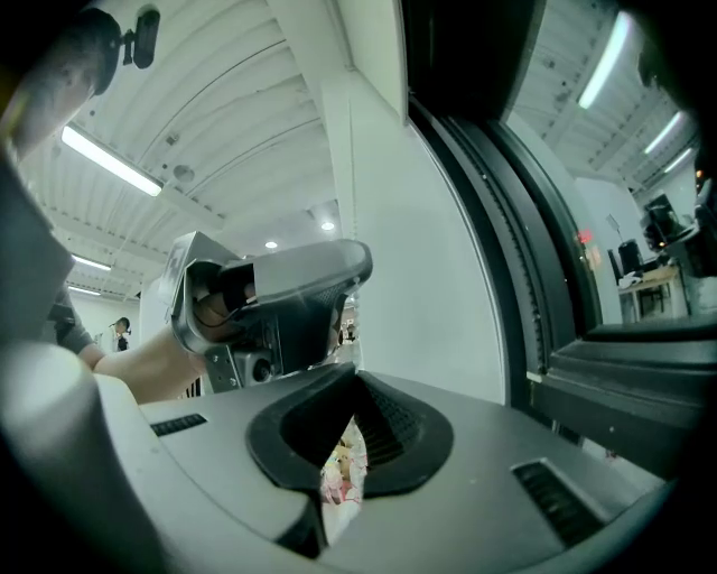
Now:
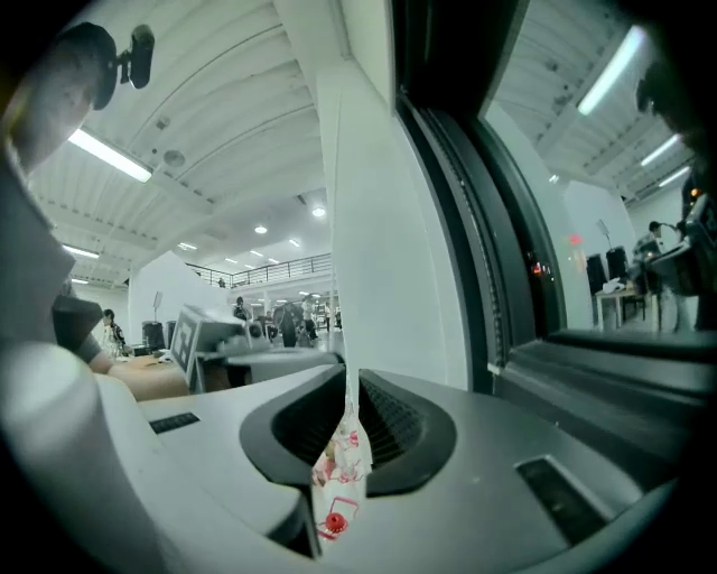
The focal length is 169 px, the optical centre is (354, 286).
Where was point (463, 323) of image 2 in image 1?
[498, 329]
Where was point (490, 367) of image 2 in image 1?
[529, 375]
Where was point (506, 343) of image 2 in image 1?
[547, 347]
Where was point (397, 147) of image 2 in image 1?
[412, 149]
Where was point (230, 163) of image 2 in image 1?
[240, 178]
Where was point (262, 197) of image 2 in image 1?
[272, 212]
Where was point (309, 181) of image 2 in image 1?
[318, 194]
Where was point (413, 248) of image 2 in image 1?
[440, 250]
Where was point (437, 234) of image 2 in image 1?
[464, 235]
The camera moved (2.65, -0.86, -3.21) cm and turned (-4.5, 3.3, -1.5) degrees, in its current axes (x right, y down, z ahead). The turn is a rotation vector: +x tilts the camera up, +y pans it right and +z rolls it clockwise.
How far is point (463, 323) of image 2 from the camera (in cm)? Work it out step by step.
In image 1: (498, 329)
Lens distortion: too large to triangulate
Depth ≈ 29.5 cm
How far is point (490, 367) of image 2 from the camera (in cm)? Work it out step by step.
In image 1: (529, 375)
Lens distortion: too large to triangulate
Depth ≈ 24.9 cm
